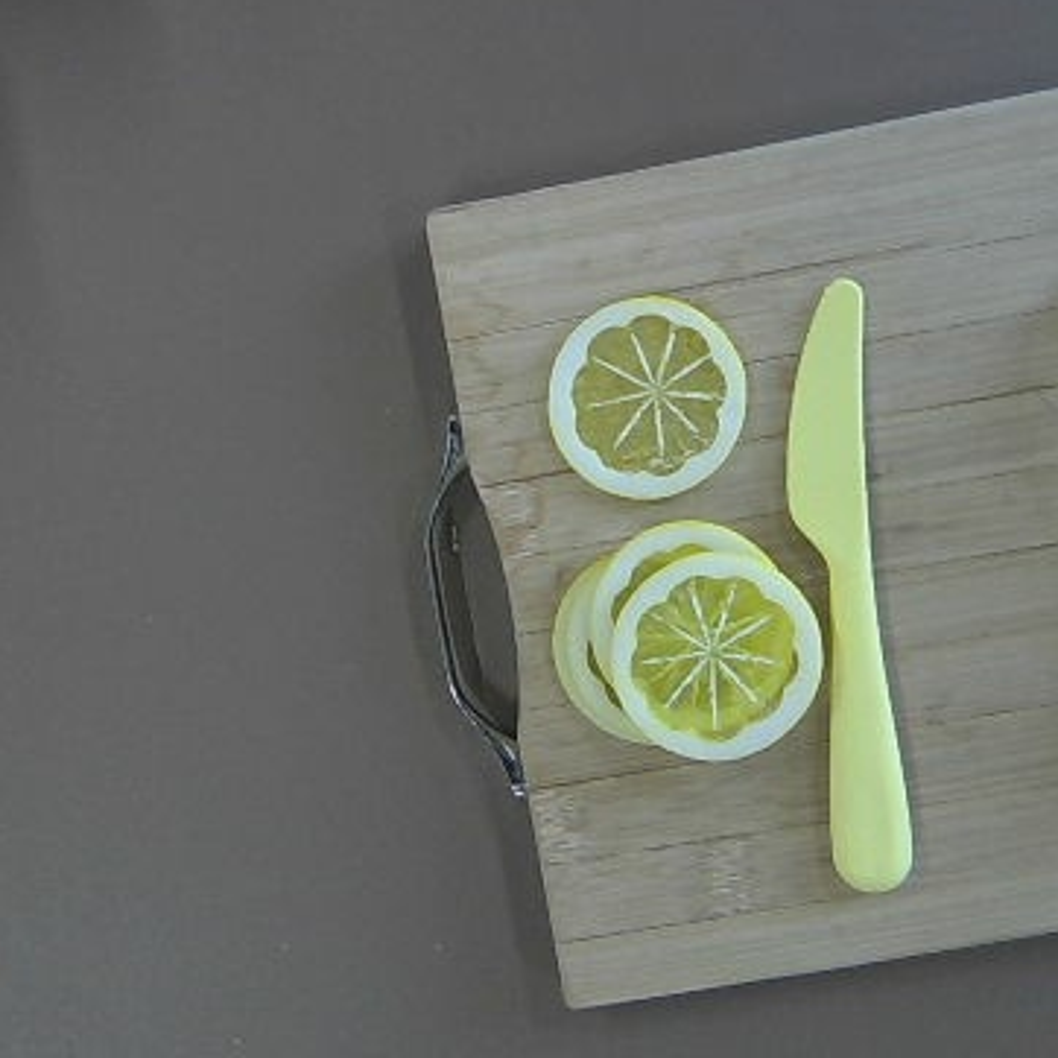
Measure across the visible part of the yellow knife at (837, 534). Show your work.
True span ≈ 16.6 cm
Edges: (817, 307), (869, 889)
Apparent span = sqrt((869 - 817)^2 + (889 - 307)^2) = 584 px
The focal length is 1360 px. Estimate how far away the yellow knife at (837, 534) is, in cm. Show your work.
Distance from the camera = focal length * true span / apparent span = 1360 * 16.6 / 584 = 38.7 cm
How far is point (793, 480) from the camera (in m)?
0.394
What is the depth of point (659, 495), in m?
0.395
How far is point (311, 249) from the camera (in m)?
0.425
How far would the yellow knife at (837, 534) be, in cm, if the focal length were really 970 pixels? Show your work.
Distance from the camera = focal length * true span / apparent span = 970 * 16.6 / 584 = 27.6 cm
